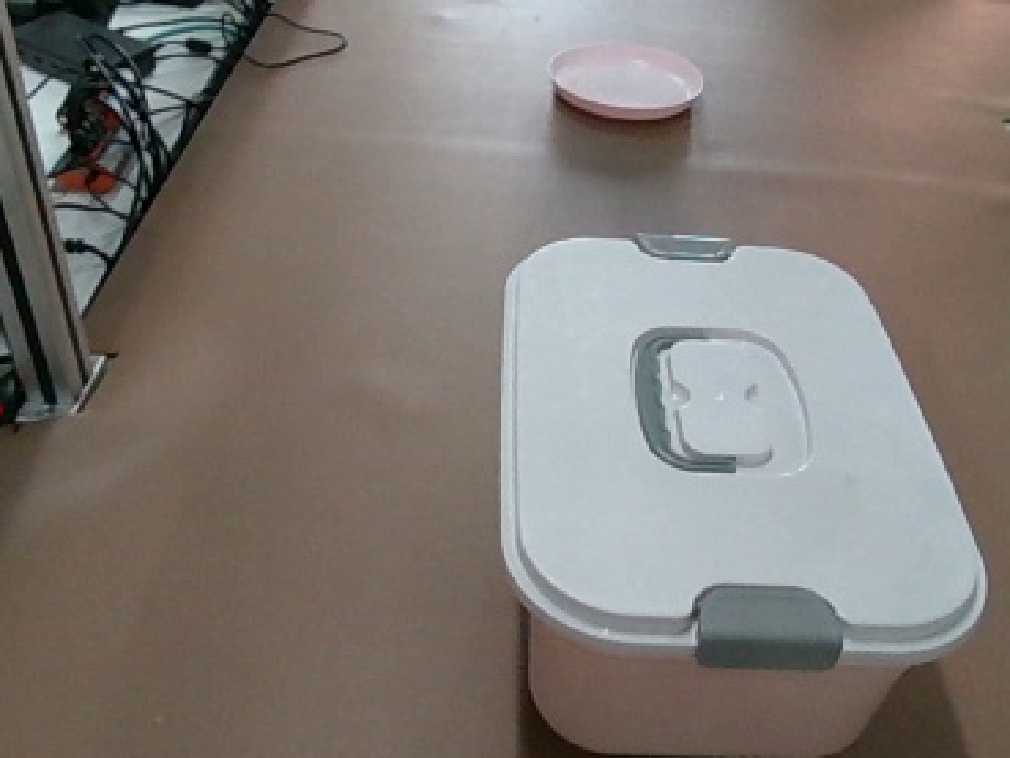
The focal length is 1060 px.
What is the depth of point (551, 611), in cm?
48.5
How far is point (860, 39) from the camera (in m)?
1.467
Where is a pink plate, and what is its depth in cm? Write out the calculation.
Pixel: (628, 77)
Edges: (554, 82), (702, 82)
Span in pixels = 702 - 554 = 148 px
True span ≈ 18.0 cm
Distance = focal length × true span / span in pixels = 1060 × 18.0 / 148 = 128.9 cm
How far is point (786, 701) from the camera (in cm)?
51.5
